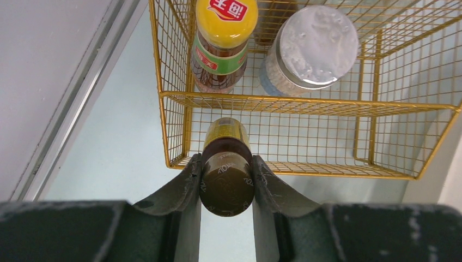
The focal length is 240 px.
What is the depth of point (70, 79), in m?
0.387
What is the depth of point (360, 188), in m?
0.356
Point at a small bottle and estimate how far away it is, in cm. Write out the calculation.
Position in the image: (226, 192)
Edges: (202, 167), (250, 167)
Apparent size = 250 - 202 = 48 px
Actual size ≈ 2.5 cm
Distance from the camera = focal length * actual size / apparent size = 240 * 2.5 / 48 = 12.5 cm
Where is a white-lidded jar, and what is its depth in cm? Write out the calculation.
Position in the image: (310, 58)
Edges: (276, 38), (344, 74)
Apparent size = sqrt((344 - 276)^2 + (74 - 38)^2) = 77 px
Actual size ≈ 5.4 cm
Distance from the camera = focal length * actual size / apparent size = 240 * 5.4 / 77 = 16.8 cm
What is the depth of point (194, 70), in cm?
20.7
